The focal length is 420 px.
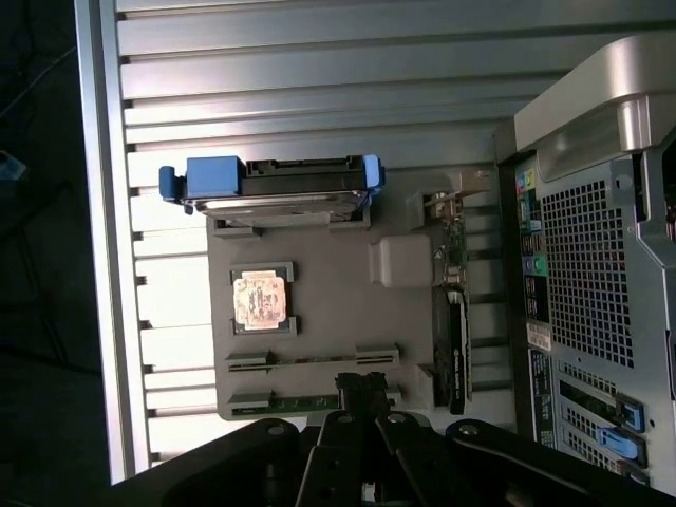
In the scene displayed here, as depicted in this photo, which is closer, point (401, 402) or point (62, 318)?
point (401, 402)

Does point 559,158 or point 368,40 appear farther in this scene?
point 368,40

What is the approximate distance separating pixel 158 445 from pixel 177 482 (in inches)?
13.59

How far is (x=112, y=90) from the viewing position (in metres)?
0.370

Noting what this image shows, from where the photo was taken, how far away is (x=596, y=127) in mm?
241

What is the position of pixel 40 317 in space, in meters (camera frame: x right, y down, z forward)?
(-0.829, 0.164, 1.152)

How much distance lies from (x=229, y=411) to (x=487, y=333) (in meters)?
0.235

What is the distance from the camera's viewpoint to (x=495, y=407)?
0.374 meters

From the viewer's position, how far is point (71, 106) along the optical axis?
3.832ft

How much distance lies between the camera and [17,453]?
1176 mm

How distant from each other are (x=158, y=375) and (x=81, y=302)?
0.950 m

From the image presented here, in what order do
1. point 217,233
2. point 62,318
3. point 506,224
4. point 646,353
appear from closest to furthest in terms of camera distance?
1. point 646,353
2. point 217,233
3. point 506,224
4. point 62,318

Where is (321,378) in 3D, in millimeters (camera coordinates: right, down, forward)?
(-13, 105, 364)

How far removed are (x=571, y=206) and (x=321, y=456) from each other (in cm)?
26.3

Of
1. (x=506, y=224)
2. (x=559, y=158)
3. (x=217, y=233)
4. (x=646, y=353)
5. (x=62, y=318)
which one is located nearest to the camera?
(x=646, y=353)

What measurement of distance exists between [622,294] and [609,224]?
0.041 m

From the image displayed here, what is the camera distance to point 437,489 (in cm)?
7.5

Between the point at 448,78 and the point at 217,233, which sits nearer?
the point at 217,233

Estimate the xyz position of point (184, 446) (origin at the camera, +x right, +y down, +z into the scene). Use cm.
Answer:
(-13.7, 16.9, 37.2)

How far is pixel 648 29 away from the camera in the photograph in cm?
37.1

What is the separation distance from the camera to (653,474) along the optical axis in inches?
8.83

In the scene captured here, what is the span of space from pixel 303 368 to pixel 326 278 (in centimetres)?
8.1

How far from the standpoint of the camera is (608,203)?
242 millimetres
